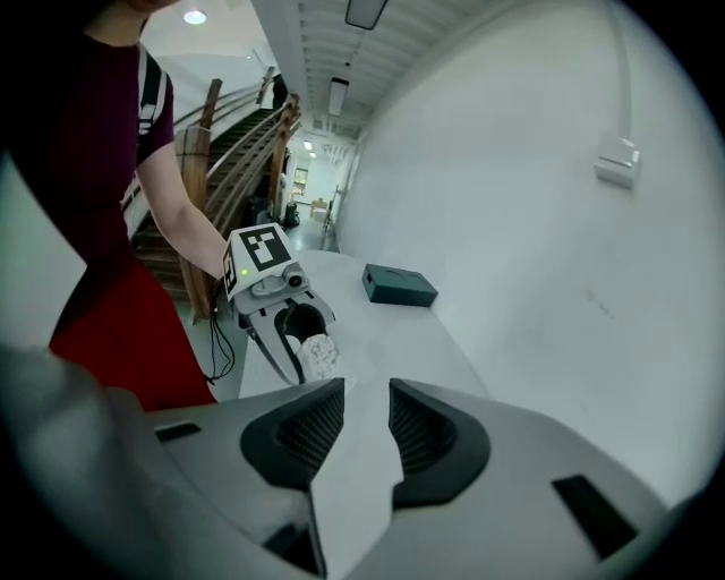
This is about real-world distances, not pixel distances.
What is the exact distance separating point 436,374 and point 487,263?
0.325 meters

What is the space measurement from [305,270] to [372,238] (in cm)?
89.2

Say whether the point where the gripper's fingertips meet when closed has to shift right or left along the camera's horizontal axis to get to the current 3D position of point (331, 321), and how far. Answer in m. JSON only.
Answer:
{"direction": "left", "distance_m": 0.038}

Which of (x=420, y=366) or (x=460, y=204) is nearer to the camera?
(x=420, y=366)

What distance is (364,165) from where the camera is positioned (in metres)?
2.102

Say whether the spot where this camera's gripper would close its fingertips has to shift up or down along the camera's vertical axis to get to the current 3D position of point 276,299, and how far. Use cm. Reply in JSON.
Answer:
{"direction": "up", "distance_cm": 4.4}

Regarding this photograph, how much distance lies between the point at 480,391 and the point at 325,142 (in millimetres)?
5256

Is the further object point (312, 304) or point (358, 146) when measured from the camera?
point (358, 146)

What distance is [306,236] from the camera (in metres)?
3.229

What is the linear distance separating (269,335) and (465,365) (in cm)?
47.7

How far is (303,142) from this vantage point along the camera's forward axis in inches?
131.43

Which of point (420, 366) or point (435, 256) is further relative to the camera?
point (435, 256)

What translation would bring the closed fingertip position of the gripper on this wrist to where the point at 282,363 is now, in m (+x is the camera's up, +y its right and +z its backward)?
(-0.020, -0.077, -0.053)

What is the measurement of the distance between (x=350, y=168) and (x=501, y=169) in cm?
383.0

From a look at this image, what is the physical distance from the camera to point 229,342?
115.8 cm

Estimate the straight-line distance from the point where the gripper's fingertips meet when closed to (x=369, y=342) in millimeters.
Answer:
312

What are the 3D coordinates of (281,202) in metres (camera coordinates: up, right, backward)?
(1.763, -1.612, -2.904)

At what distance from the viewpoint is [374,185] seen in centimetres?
150.8

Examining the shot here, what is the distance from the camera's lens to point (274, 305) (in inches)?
7.53

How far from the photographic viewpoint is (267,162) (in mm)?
2136

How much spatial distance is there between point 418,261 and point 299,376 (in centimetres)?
68.8

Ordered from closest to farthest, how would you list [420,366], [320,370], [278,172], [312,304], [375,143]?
[320,370] → [312,304] → [420,366] → [375,143] → [278,172]

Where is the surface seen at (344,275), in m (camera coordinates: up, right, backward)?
(0.065, -0.075, -0.651)

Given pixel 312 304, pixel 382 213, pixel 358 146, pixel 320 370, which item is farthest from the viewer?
pixel 358 146

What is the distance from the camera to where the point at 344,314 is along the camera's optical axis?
0.471 meters

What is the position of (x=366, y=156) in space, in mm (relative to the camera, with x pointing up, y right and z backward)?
(1937, 31, -2054)

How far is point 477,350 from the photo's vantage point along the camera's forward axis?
40.3 cm
